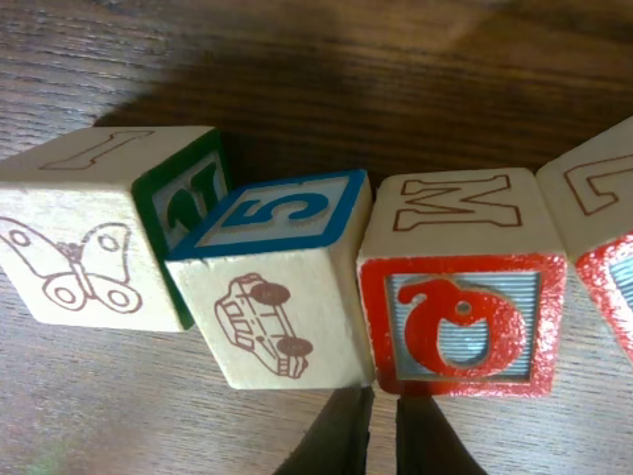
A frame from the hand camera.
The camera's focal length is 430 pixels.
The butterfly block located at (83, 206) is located 67 millimetres from the end effector's fingertips.
